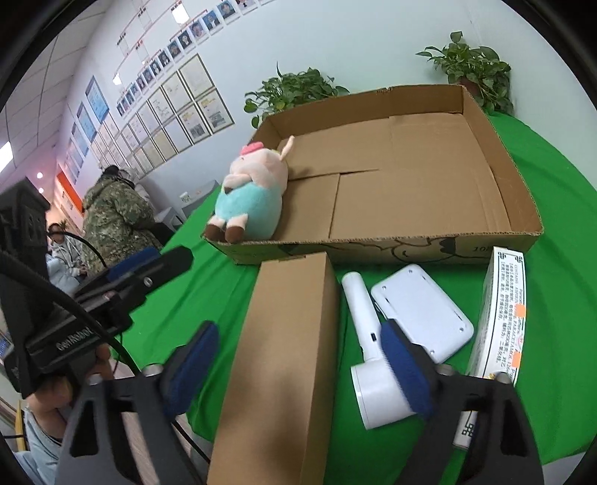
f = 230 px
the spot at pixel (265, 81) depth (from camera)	113.8 cm.
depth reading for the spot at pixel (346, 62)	91.7 cm.
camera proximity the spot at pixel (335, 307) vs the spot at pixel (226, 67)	The spot at pixel (335, 307).
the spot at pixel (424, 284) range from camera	21.1 cm.
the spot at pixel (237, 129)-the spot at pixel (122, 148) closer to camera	The spot at pixel (237, 129).
